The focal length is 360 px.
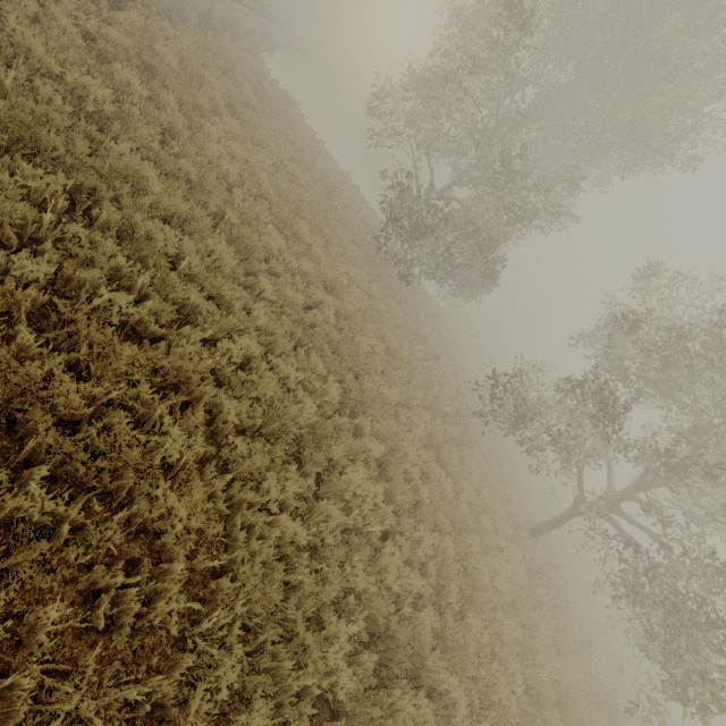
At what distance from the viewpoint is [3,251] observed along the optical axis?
3801mm

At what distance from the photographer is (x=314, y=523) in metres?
5.23

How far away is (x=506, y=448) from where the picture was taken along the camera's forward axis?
21.4 meters

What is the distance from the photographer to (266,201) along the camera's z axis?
988 cm

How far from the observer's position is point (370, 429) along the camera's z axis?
777 centimetres

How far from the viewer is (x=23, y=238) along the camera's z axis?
4.04 metres

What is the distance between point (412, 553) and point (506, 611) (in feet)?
13.6

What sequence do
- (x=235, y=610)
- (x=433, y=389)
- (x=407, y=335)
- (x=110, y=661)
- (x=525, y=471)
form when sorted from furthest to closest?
(x=525, y=471) → (x=407, y=335) → (x=433, y=389) → (x=235, y=610) → (x=110, y=661)

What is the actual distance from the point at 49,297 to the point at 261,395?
261cm

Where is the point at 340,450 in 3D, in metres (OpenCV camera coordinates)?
(-0.38, 1.49, 6.17)

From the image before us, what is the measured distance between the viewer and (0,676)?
238 centimetres

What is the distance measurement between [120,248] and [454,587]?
7899mm

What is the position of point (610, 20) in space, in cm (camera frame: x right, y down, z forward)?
(882, -1217, 1292)

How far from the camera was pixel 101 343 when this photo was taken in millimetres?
3881

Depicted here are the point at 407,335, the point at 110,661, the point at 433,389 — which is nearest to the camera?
the point at 110,661

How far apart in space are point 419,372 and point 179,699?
1146 centimetres

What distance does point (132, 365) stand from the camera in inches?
153

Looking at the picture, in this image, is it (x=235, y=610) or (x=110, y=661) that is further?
(x=235, y=610)

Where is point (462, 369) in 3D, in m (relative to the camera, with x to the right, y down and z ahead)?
(6.21, 0.39, 22.72)

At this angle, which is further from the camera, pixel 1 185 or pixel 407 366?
pixel 407 366

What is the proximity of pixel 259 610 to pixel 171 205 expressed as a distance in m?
6.17

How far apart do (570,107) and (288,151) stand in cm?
1342

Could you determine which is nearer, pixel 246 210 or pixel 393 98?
pixel 246 210
